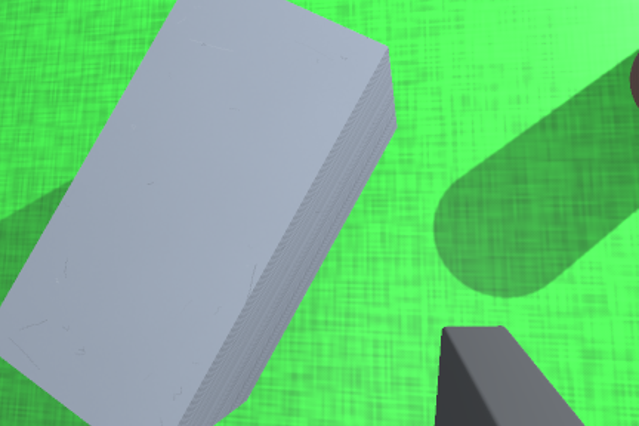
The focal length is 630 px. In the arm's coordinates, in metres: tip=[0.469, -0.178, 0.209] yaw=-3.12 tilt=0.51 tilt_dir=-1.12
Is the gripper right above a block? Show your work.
Block: at (200, 213)
Spot straight below the gripper: (334, 320)
Gap right in the picture ~ -0.021 m
Gap up in the picture ~ 0.031 m
Picture right, in the arm's axes = (cos(yaw), sin(yaw)) = (cos(-3.12), sin(-3.12)) = (-1.000, -0.022)
Picture up, in the arm's axes = (-sin(yaw), cos(yaw)) = (0.022, -1.000)
Move = gap right * picture right + gap up * picture up = -0.021 * (-1.000, -0.022) + 0.031 * (0.022, -1.000) = (0.022, -0.031) m
New position = tip + move = (0.469, -0.178) + (0.022, -0.031) = (0.491, -0.209) m
Distance to move = sqrt(0.022**2 + (-0.031)**2) = 0.038 m
Lined up (within 0.02 m)? 0.038 >= 0.02, so no
